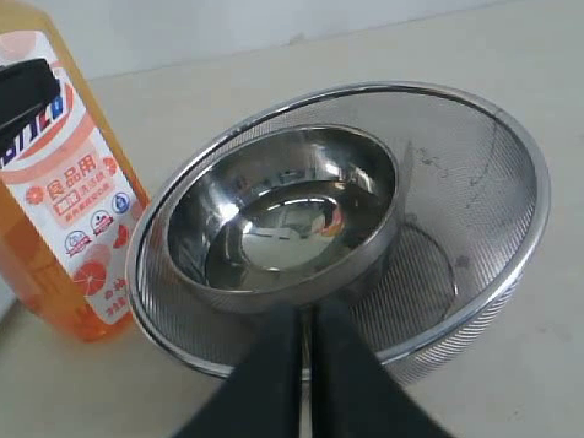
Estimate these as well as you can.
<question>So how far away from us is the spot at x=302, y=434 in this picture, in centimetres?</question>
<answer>Roughly 10.4 cm.</answer>
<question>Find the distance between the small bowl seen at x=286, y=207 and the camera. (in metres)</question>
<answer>It's about 0.375 m away.</answer>
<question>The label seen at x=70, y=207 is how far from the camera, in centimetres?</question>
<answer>It's about 35.1 cm away.</answer>
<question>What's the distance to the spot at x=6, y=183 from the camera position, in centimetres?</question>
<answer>31.8 cm, roughly.</answer>
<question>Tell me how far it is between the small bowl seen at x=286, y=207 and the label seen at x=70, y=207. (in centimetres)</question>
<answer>Estimated: 12.5 cm.</answer>
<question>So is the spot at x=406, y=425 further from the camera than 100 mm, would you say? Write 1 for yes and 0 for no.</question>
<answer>0</answer>
